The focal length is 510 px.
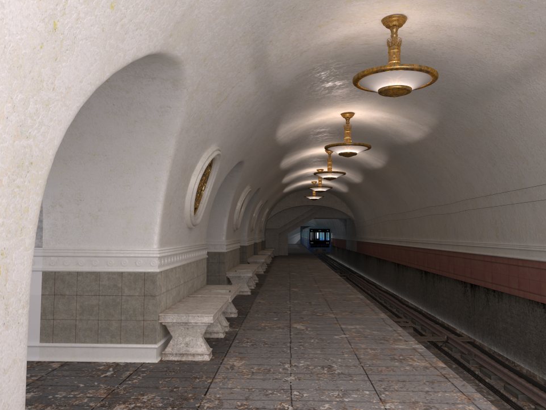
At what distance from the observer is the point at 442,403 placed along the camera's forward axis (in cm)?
422

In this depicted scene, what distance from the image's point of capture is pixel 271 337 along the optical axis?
6.87 meters

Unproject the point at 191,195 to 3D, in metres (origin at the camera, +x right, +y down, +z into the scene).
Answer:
(-1.08, -0.12, 6.69)

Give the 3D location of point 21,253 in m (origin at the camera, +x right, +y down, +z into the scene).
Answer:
(-1.36, 0.26, 2.73)

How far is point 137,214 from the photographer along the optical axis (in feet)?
18.4

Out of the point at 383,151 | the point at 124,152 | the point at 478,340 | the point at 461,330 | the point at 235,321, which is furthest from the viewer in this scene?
the point at 383,151

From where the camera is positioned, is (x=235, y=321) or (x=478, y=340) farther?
(x=478, y=340)

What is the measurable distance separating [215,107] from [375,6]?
7.13 ft

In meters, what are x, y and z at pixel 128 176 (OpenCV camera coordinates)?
(-1.58, -0.31, 5.53)

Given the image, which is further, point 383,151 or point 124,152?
point 383,151

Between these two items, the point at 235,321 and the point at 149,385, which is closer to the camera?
the point at 149,385

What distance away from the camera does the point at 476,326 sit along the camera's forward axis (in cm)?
1144

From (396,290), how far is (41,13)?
62.6 feet

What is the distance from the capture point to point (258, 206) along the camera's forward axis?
18.9m

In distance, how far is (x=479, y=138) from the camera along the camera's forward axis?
9010 millimetres

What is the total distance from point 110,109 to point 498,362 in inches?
328

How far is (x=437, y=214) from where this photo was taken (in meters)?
13.7

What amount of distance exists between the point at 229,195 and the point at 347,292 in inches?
145

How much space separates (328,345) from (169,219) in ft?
8.29

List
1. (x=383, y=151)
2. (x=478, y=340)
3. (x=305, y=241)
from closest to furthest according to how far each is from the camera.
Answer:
1. (x=478, y=340)
2. (x=383, y=151)
3. (x=305, y=241)

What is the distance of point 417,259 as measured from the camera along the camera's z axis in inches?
639

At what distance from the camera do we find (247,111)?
7.46 metres

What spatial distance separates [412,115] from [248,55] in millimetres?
5475
